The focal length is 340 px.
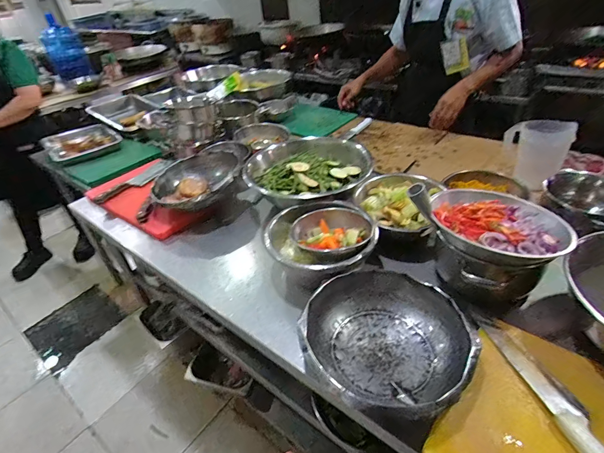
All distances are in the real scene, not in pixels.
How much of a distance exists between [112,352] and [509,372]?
1.80 metres

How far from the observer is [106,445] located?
4.491ft

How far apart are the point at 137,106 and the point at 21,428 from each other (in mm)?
1570

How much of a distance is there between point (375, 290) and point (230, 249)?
1.405 feet

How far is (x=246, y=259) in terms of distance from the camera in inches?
35.23

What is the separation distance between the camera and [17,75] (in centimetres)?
177.5

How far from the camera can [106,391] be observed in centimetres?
157.2

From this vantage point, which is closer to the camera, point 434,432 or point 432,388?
point 434,432

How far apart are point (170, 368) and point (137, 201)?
2.761ft

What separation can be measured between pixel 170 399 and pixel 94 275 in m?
1.16

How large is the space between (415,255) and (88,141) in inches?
57.41

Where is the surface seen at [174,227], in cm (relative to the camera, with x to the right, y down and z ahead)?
(-37.4, 0.4, 100.7)

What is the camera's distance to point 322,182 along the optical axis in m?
0.97

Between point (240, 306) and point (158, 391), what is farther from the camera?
point (158, 391)

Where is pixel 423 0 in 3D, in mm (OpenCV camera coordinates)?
(452, -843, 1282)

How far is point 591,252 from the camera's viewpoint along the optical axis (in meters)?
0.76

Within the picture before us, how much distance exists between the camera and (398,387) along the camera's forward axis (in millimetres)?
579

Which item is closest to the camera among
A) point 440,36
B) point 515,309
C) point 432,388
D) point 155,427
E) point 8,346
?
point 432,388

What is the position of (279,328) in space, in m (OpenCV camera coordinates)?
(-0.047, 0.210, 0.701)

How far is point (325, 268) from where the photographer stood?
2.255ft

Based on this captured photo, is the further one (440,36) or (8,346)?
(8,346)

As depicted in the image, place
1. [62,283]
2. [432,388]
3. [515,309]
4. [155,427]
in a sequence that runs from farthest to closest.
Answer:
[62,283] → [155,427] → [515,309] → [432,388]

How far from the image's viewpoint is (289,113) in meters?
1.68
